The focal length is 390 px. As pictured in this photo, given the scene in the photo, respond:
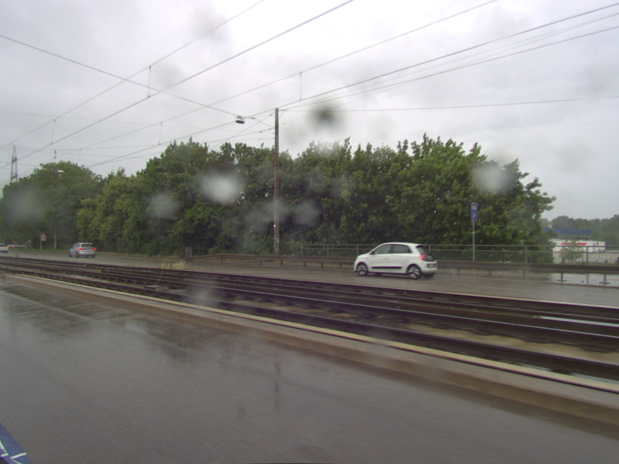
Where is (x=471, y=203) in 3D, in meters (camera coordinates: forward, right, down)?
(20.76, 8.51, -1.46)

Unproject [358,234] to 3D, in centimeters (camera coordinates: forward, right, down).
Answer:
(2887, 359, 22)

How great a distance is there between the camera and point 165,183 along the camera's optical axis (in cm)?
4159

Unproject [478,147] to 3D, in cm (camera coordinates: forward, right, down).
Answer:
(2528, 1081, -529)

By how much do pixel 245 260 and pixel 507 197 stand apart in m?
20.1

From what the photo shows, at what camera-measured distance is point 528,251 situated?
21972mm

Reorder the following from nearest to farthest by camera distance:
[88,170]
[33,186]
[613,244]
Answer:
[613,244] < [88,170] < [33,186]

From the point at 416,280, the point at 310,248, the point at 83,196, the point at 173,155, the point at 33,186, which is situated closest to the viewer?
the point at 416,280

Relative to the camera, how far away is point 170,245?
4051cm

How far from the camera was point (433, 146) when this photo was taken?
29.0m

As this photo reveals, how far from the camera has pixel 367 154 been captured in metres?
28.6

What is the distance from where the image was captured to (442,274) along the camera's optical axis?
15.6m

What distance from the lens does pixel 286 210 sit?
100ft

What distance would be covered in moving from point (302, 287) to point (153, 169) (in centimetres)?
3809

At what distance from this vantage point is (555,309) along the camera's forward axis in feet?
26.6

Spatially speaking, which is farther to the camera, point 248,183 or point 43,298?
point 248,183

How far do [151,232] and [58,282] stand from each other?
105 feet

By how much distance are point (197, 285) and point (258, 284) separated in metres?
1.80

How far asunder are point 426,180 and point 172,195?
2663 centimetres

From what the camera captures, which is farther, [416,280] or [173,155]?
[173,155]

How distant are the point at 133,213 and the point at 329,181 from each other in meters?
27.2

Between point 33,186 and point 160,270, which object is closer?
point 160,270

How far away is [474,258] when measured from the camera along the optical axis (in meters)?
21.0
